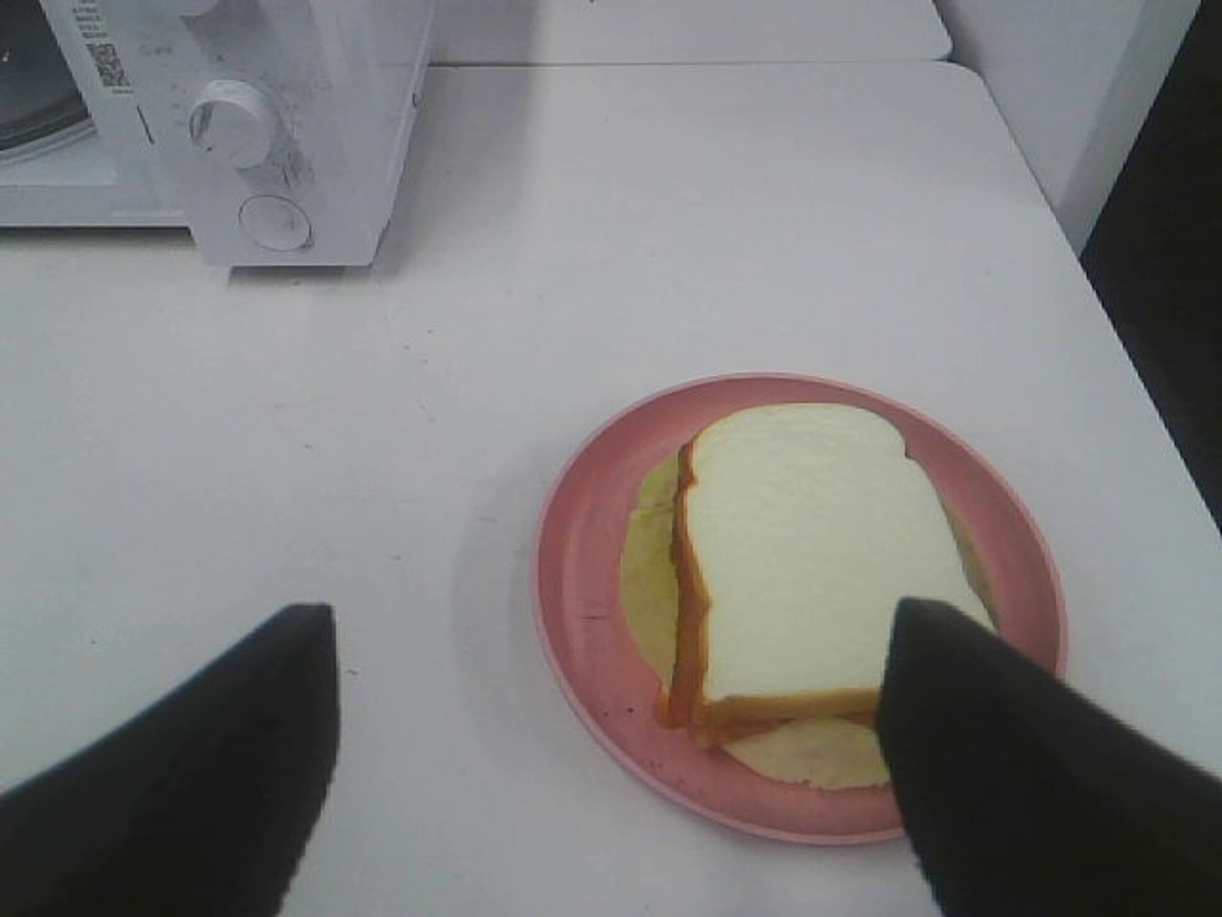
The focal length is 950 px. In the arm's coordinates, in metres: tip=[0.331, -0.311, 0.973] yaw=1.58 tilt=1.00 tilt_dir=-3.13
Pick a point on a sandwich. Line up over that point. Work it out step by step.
Sandwich: at (812, 554)
Spot straight below the gripper: below the image
Error right in the image ≈ 0.082 m
Error up in the image ≈ 0.126 m
Image right, in the arm's axes = (cos(yaw), sin(yaw)) = (cos(1.58), sin(1.58)) = (-0.009, 1.000)
Image up, in the arm's axes = (-sin(yaw), cos(yaw)) = (-1.000, -0.009)
Move = error right × image right + error up × image up = 0.082 × (-0.009, 1.000) + 0.126 × (-1.000, -0.009) = (-0.127, 0.081) m
Target = tip + move = (0.331, -0.311) + (-0.127, 0.081) = (0.204, -0.230) m
Length of the move = √((-0.127)² + 0.081²) = 0.151 m
Lined up to begin with (within 0.02 m)? 0.151 ≥ 0.02, so no
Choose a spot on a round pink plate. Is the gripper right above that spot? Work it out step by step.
Round pink plate: at (594, 612)
Spot straight below the gripper: below the image
Error right in the image ≈ 0.001 m
Error up in the image ≈ 0.125 m
Image right, in the arm's axes = (cos(yaw), sin(yaw)) = (cos(1.58), sin(1.58)) = (-0.009, 1.000)
Image up, in the arm's axes = (-sin(yaw), cos(yaw)) = (-1.000, -0.009)
Move = error right × image right + error up × image up = 0.001 × (-0.009, 1.000) + 0.125 × (-1.000, -0.009) = (-0.125, 0.000) m
Target = tip + move = (0.331, -0.311) + (-0.125, 0.000) = (0.206, -0.311) m
Length of the move = √((-0.125)² + 0.000²) = 0.125 m
Lined up (within 0.02 m)? 0.125 ≥ 0.02, so no
